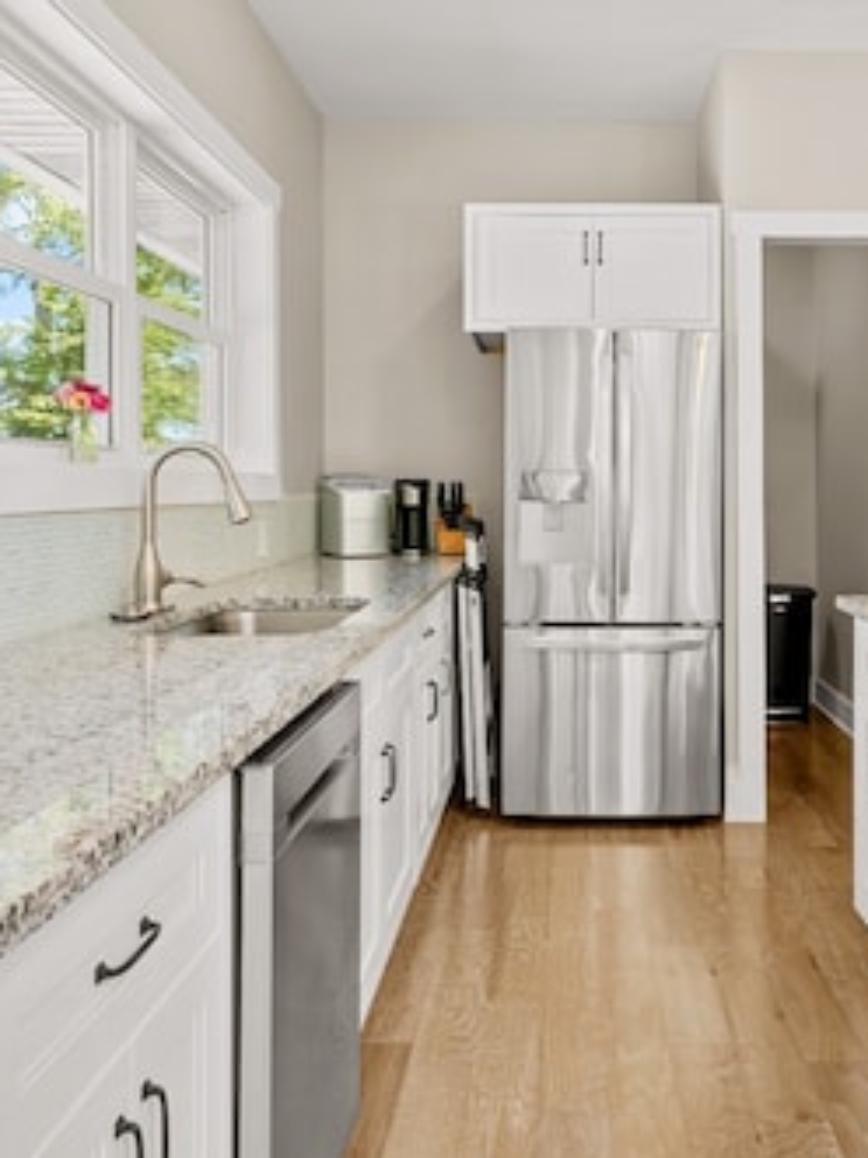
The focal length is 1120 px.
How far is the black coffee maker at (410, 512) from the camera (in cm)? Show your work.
Opposite edges: (412, 477), (412, 555)
Real size: about 30.3 cm
Size in pixels = 555 - 477 = 78 px
Distance from the camera = focal length * real size / size in pixels = 1120 * 30.3 / 78 = 435.1 cm
